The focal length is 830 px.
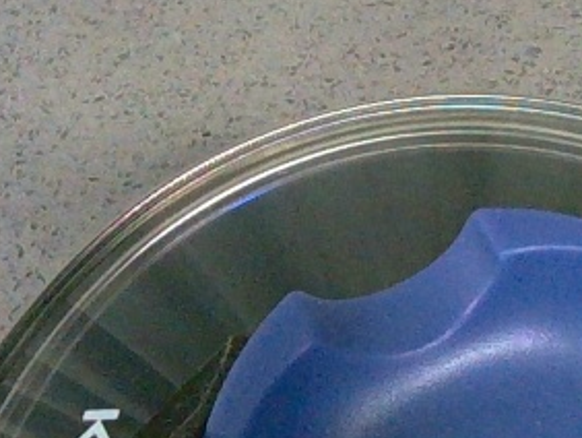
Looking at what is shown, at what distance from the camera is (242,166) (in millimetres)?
152

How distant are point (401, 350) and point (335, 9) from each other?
23.2 cm

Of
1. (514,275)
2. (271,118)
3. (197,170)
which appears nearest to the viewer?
(514,275)

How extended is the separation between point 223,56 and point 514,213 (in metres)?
0.221

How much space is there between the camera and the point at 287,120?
0.895 ft

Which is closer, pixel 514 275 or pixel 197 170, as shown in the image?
pixel 514 275

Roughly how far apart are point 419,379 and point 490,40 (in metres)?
0.219

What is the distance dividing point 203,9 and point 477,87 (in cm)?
10.7

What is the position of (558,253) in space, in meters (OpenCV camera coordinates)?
(0.027, 0.003, 0.080)

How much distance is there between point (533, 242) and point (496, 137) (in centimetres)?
7.0

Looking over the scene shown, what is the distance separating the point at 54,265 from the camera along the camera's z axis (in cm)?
25.5

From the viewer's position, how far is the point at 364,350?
3.34 inches

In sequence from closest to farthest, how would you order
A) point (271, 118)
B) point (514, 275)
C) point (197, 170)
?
point (514, 275), point (197, 170), point (271, 118)

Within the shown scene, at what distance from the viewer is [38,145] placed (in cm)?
28.3

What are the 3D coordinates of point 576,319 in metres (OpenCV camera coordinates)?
(0.030, 0.010, 0.082)

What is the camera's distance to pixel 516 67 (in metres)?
0.272

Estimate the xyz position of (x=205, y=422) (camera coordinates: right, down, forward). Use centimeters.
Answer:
(-0.8, 2.0, 8.4)

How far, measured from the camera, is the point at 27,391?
139mm

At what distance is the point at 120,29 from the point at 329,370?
24.8 cm

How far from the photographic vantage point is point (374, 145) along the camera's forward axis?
0.494ft

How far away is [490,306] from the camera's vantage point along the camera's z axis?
83 mm

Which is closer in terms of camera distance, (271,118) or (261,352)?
(261,352)
